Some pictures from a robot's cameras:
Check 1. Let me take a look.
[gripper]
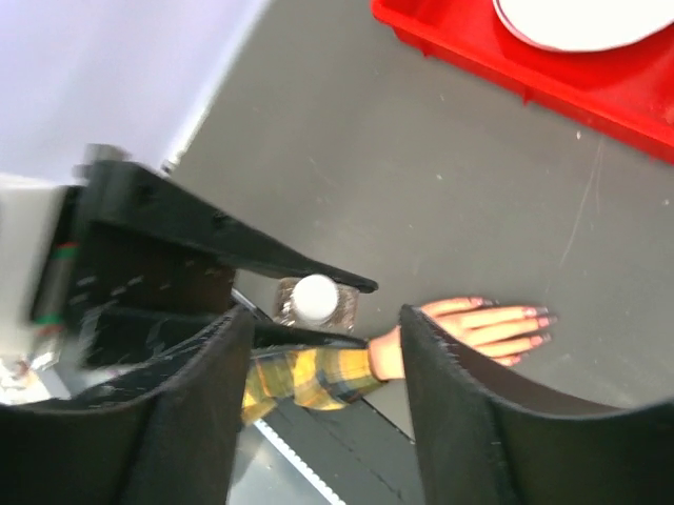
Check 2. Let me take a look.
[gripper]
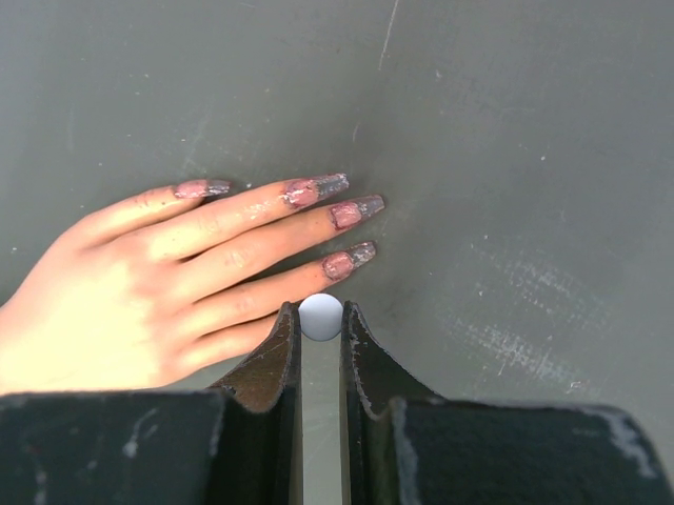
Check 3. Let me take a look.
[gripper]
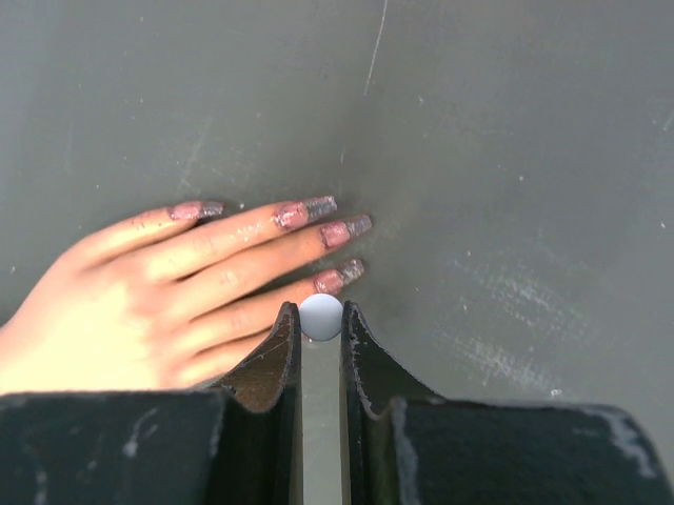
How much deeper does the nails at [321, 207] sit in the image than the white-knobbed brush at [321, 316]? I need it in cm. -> 3.6 centimeters.
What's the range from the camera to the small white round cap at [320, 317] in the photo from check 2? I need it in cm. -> 13.1 centimeters.
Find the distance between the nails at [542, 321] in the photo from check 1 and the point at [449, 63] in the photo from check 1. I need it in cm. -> 34.5 centimeters.
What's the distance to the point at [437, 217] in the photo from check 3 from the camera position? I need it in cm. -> 18.3 centimeters.
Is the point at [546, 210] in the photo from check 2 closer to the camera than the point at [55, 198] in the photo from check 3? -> Yes.
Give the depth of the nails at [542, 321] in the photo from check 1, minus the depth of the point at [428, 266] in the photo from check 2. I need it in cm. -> 26.5 centimeters.
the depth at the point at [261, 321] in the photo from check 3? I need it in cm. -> 18.4 centimeters.
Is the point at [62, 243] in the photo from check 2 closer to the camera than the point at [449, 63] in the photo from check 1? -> Yes.
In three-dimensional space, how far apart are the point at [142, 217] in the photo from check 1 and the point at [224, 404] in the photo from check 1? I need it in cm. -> 7.2 centimeters.
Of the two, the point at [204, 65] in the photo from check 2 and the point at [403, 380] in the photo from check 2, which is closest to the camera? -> The point at [403, 380] in the photo from check 2.
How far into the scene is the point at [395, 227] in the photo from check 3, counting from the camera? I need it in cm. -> 18.7 centimeters.
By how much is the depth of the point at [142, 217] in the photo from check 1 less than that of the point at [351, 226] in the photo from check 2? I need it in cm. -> 3.2 centimeters.
